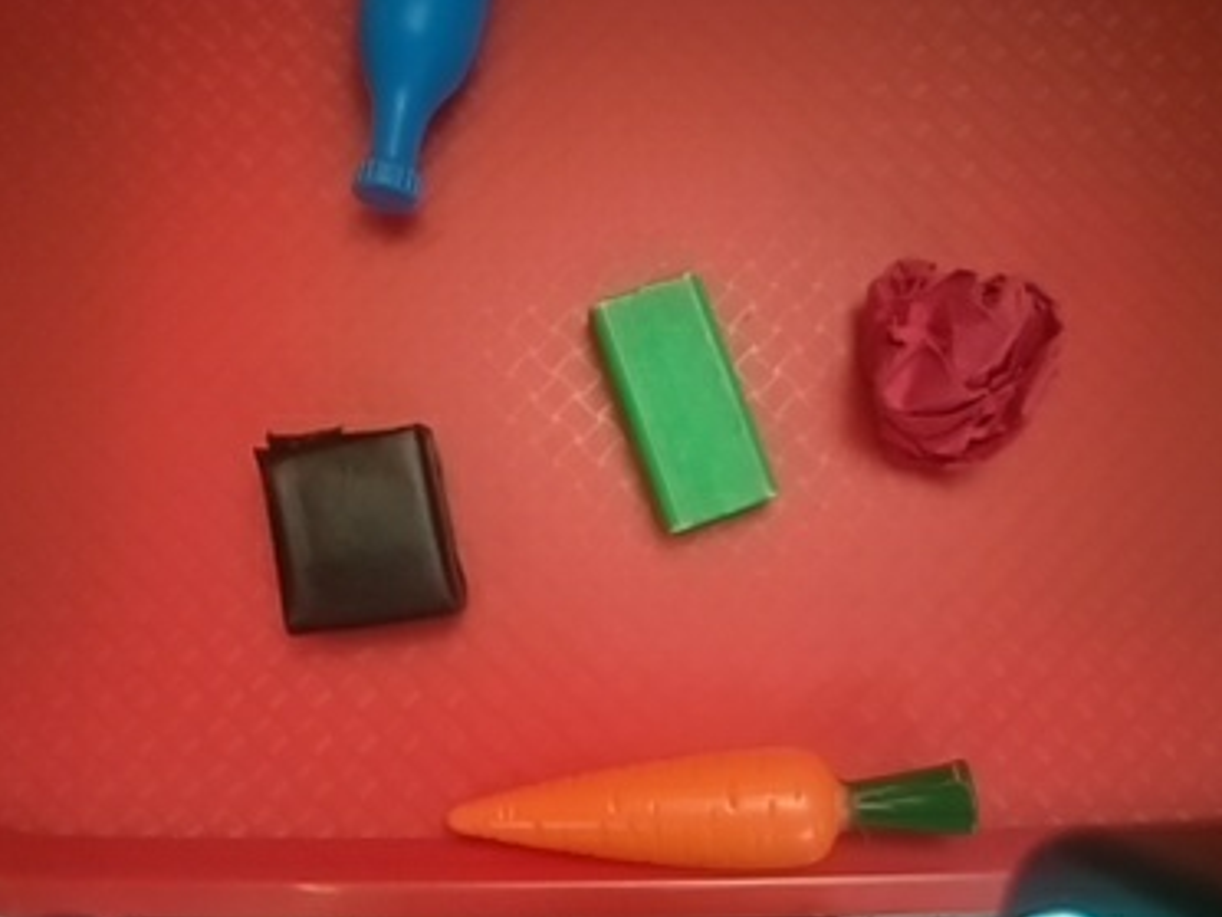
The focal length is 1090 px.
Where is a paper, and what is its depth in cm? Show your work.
Position in the image: (954, 363)
Edges: (936, 468), (969, 270)
Span in the image = √((969 - 936)² + (468 - 270)²) = 201 px
Actual span ≈ 5.1 cm
Distance from the camera = focal length × actual span / span in the image = 1090 × 5.1 / 201 = 27.7 cm
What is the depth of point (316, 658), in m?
0.286
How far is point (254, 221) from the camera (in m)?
0.295
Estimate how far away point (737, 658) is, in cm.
28.7
